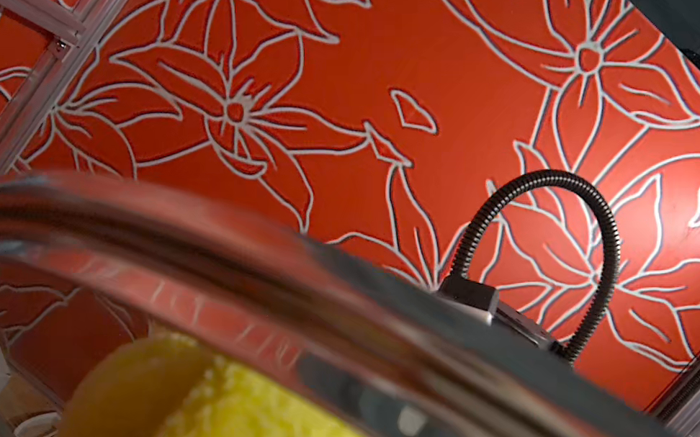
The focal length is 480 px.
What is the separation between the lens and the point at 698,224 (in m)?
0.711

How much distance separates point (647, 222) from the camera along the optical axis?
0.715 metres

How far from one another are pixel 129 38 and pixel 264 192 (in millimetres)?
292

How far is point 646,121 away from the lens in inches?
28.08

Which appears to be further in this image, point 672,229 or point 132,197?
point 672,229

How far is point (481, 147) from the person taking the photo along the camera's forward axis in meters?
0.729

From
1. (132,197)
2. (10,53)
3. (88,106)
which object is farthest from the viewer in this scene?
(88,106)

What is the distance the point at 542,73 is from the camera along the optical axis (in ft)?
2.368

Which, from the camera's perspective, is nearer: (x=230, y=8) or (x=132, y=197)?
(x=132, y=197)

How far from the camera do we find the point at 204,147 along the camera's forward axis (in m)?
0.756

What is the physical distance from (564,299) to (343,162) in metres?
0.387

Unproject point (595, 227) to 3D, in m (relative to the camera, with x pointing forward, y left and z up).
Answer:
(0.719, -0.368, -0.014)

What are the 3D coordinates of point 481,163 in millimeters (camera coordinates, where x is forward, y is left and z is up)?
(729, -197, 74)

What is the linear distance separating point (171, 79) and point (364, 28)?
29.6 cm

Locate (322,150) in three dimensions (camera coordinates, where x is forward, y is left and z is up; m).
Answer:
(0.744, 0.039, 0.092)

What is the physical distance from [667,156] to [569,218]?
0.161 meters

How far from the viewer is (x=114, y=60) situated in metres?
0.760

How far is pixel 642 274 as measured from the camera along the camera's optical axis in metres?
0.717

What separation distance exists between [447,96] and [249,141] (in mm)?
302

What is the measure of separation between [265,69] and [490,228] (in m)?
0.404

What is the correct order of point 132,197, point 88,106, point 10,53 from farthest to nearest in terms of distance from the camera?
1. point 88,106
2. point 10,53
3. point 132,197

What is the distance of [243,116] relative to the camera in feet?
2.465

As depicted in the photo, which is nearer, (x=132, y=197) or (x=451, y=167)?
(x=132, y=197)
